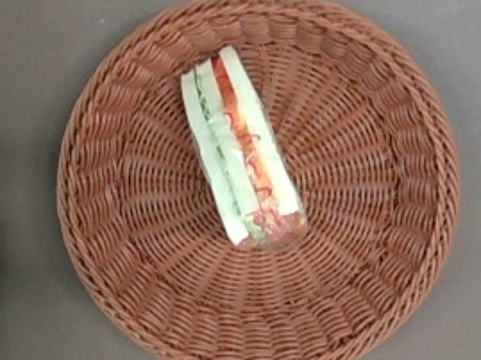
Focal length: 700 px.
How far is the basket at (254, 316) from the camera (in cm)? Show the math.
True span ~ 29.0 cm
Edges: (59, 186), (458, 186)
Apparent span = 458 - 59 = 399 px
Depth = focal length * true span / apparent span = 700 * 29.0 / 399 = 50.9 cm
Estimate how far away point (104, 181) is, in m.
0.530
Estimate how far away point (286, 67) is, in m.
0.520
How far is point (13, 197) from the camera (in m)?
0.563
